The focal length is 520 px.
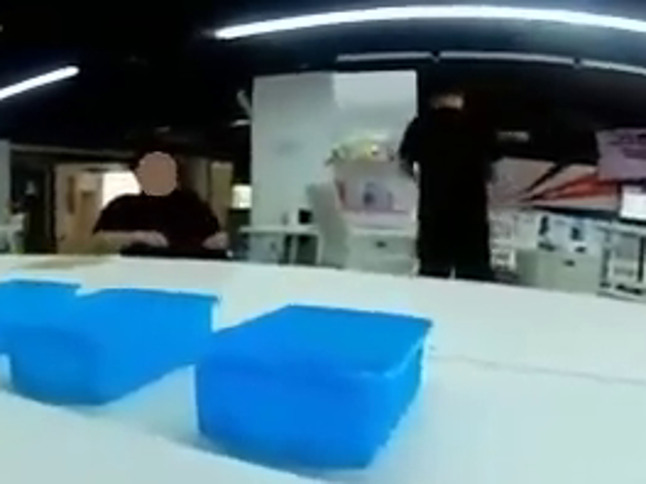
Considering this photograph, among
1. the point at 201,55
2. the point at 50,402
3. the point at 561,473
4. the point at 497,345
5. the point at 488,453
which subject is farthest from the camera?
the point at 201,55

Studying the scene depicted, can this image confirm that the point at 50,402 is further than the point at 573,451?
Yes

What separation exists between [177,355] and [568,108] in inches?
199.85

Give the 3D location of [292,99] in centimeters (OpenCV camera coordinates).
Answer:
(-27.0, -146.1, 511.6)

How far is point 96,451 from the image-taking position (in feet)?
0.829

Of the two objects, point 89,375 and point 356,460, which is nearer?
point 356,460

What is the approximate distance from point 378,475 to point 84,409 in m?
0.203

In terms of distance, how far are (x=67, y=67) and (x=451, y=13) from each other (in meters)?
3.397

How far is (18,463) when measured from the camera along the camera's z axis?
0.736 ft

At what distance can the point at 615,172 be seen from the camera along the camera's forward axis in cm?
288.4

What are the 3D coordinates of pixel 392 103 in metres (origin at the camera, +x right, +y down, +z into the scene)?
(0.607, -1.169, 4.230)

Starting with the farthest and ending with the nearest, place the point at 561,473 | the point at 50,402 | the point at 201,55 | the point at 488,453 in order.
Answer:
the point at 201,55, the point at 50,402, the point at 488,453, the point at 561,473

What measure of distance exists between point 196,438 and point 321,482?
0.282 ft

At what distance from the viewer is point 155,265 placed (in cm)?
115.2

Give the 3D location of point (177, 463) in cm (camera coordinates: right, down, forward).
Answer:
(-7.6, 11.8, 24.9)

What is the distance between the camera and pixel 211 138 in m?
4.768

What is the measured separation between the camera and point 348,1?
3674 millimetres

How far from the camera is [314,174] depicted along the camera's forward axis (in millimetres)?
5141

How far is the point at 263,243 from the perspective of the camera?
4779 mm

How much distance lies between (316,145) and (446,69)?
1540mm

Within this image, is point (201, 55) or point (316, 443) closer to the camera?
point (316, 443)

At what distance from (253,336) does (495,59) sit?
5130 mm

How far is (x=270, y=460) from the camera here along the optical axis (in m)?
0.260
